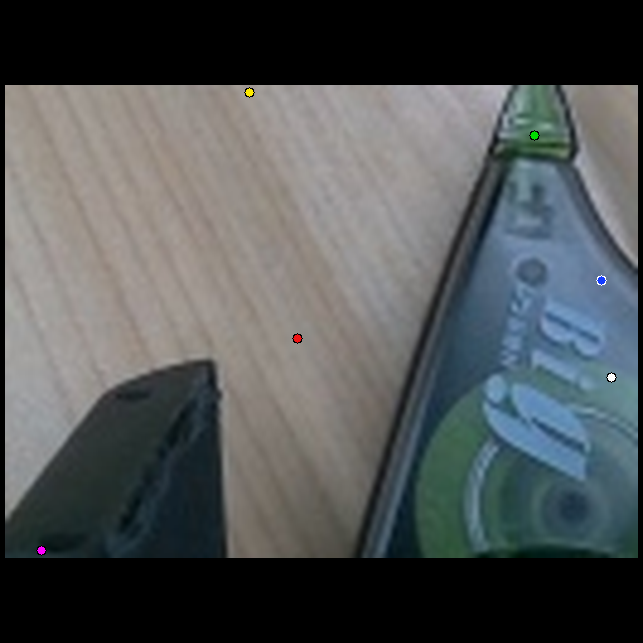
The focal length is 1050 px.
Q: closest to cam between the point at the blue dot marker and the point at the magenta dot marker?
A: the point at the magenta dot marker
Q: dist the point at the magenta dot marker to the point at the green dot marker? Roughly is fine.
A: 6 cm
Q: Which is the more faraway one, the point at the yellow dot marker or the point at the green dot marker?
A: the point at the yellow dot marker
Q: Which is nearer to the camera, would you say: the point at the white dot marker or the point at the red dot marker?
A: the point at the white dot marker
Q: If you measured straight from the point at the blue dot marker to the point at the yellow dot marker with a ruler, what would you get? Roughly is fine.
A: 6 cm
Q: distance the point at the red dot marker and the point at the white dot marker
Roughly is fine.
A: 4 cm
